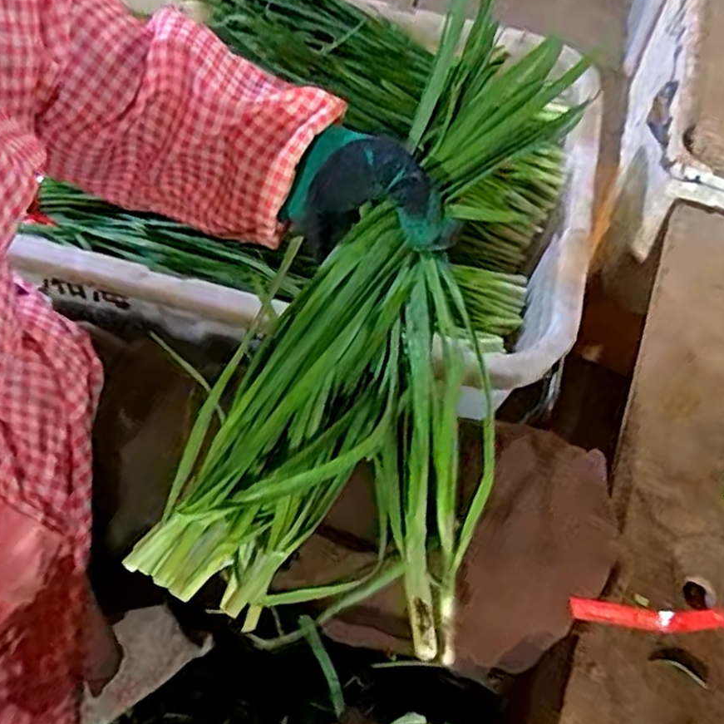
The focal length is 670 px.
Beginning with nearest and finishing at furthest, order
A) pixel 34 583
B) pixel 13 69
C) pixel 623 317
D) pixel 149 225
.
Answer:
pixel 13 69 < pixel 34 583 < pixel 149 225 < pixel 623 317

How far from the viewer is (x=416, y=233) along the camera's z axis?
396 mm

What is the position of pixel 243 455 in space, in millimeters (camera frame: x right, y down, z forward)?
(-60, 47, 336)

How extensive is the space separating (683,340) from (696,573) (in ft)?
0.642

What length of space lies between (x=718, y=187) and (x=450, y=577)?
19.56 inches

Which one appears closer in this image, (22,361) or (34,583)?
(34,583)

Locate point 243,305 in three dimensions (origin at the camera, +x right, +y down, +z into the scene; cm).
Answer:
(-9.6, -4.6, 54.1)

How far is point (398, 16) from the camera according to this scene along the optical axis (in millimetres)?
768

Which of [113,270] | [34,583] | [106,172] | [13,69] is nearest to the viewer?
[13,69]

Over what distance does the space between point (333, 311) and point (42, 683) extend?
27.0cm

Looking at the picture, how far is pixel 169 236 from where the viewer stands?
2.117 ft

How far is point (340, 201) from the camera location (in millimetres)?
417

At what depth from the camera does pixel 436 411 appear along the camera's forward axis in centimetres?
35.7

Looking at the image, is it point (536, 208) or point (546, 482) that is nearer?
point (546, 482)

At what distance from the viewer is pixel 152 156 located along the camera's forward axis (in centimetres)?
42.3

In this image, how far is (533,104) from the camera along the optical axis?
428 millimetres

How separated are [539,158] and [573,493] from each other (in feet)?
1.395

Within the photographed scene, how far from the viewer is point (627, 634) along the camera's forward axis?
0.414 metres

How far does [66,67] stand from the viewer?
38.0 cm

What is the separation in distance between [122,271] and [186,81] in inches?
8.30

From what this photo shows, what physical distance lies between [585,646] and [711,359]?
10.30 inches

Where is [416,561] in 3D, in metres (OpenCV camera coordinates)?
(0.027, 0.097, 0.325)
